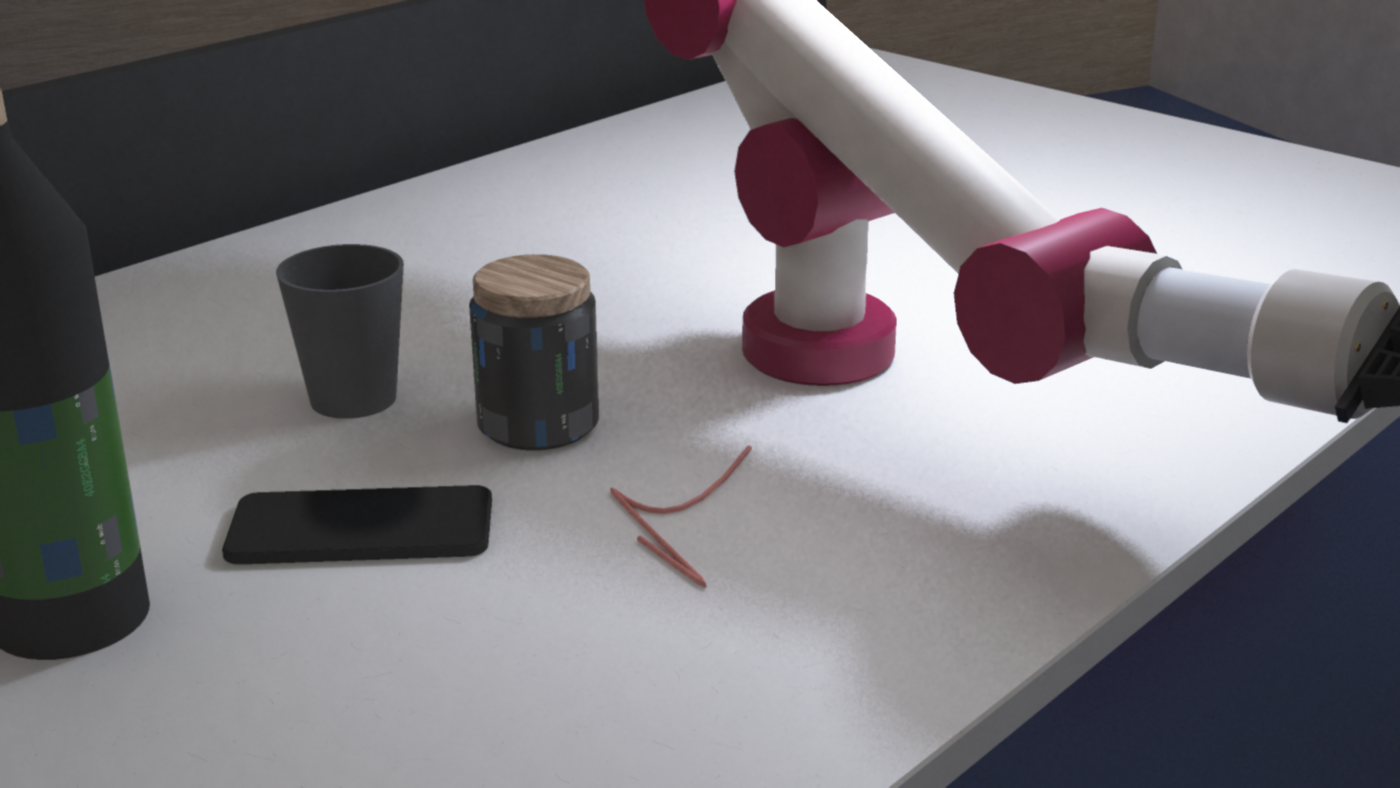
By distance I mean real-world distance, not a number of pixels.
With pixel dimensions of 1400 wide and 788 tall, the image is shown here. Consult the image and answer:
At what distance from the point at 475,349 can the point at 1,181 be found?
0.368 m

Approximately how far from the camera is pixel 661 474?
114.5 centimetres

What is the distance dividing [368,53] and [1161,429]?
855 millimetres

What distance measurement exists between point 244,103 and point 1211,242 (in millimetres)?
877

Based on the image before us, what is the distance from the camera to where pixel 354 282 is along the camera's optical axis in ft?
4.083

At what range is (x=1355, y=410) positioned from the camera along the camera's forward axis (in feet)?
3.002

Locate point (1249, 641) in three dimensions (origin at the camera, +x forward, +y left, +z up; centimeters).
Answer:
(252.6, -80.7, -36.3)

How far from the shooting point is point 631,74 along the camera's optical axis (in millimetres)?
1924

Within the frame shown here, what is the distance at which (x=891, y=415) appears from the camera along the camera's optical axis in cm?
122.2

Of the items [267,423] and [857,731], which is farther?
[267,423]

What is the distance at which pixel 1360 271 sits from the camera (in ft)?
4.796

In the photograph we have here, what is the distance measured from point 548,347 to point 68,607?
0.346m

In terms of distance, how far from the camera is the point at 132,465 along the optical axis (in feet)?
3.794

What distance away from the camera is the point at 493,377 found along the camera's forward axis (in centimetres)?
115.2

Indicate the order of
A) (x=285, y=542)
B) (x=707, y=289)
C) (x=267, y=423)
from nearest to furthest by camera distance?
1. (x=285, y=542)
2. (x=267, y=423)
3. (x=707, y=289)

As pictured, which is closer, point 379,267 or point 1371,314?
point 1371,314

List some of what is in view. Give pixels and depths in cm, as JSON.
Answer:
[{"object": "cup", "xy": [345, 325], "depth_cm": 117.6}]

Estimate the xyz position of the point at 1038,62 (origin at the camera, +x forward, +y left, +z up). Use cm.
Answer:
(488.8, -96.2, 94.2)
